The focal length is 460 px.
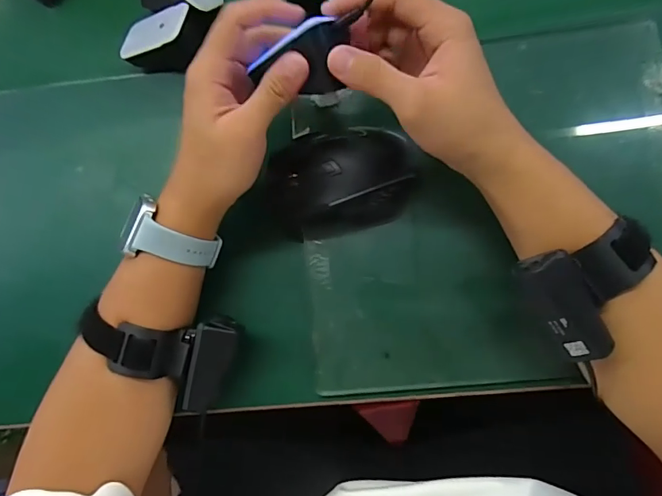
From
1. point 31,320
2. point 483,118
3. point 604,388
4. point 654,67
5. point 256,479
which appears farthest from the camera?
point 256,479

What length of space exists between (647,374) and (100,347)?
35.7 cm

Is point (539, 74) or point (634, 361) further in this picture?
point (539, 74)

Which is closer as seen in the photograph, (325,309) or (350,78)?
(350,78)

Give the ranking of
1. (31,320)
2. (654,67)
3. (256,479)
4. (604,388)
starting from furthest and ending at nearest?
(256,479) → (31,320) → (654,67) → (604,388)

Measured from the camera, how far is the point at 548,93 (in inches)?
14.69

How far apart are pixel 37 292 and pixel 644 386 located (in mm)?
479

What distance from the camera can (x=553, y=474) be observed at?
403mm

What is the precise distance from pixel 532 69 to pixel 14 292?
1.610ft

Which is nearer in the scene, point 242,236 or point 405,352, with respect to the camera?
point 405,352

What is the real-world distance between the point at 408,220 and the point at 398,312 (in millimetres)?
75

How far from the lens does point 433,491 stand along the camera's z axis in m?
0.39

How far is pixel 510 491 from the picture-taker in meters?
0.37

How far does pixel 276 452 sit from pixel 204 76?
1.753 feet

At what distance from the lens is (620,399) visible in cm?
30.7

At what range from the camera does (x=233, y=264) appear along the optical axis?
0.40m

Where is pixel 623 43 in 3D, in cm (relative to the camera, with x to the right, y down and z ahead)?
(23.2, -16.2, 36.4)

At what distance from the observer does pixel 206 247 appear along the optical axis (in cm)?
33.6

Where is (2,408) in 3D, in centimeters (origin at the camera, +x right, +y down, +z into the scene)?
(-28.4, 13.9, 39.7)

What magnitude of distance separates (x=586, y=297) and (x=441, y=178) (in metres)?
0.14

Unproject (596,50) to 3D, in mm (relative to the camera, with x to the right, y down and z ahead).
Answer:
(211, -157, 365)

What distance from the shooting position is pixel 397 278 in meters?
0.37

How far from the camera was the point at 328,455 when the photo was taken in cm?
65.1
